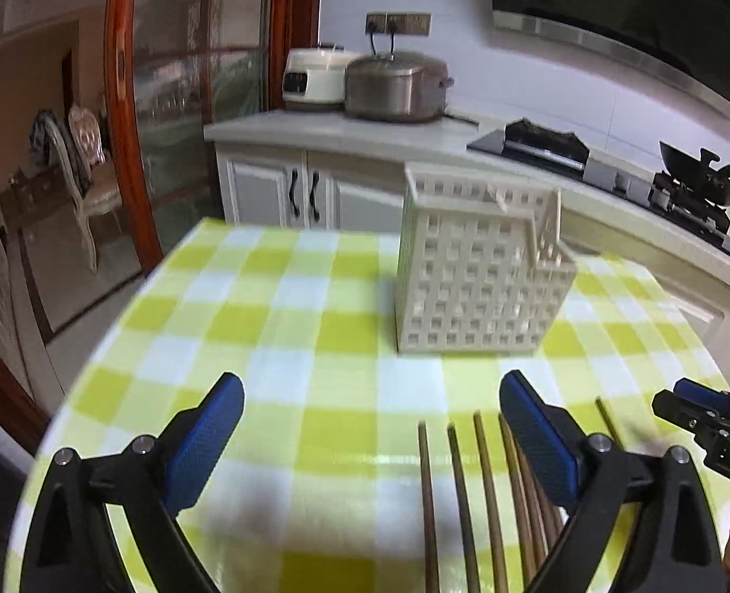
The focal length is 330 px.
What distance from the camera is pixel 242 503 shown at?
17.6cm

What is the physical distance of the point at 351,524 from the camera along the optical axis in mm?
173

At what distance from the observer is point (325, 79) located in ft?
2.791

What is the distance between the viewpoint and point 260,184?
856 millimetres

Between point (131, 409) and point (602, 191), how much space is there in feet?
2.493

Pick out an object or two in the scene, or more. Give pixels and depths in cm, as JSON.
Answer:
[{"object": "checked cloth", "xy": [277, 319], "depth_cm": 32.0}, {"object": "holder", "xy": [474, 277], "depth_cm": 23.3}, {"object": "counter", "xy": [319, 131], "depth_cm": 67.2}]

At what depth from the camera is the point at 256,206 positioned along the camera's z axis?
91.9 centimetres

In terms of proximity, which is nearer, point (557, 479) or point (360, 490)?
point (557, 479)

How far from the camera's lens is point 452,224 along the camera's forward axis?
206 mm

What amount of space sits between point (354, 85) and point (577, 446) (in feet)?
2.989

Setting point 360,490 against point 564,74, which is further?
point 564,74

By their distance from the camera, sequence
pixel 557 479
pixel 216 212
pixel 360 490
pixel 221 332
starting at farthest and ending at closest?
pixel 216 212
pixel 221 332
pixel 360 490
pixel 557 479

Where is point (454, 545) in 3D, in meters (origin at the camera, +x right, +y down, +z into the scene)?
(0.056, 0.160, 0.159)

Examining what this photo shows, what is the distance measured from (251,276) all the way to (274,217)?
581 millimetres

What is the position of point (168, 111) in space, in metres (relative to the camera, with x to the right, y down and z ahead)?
(-0.651, -0.597, 0.804)

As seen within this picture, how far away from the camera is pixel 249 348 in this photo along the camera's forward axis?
287 mm

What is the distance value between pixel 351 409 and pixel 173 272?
0.296 metres

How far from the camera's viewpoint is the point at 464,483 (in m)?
0.193
